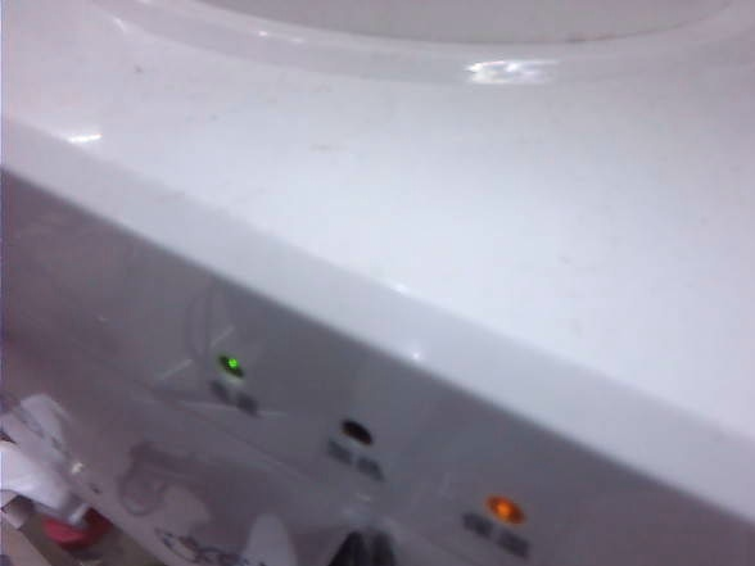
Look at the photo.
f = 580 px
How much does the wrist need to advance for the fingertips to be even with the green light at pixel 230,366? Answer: Still 0.013 metres.
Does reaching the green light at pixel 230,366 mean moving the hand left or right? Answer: Left, as far as I can tell.
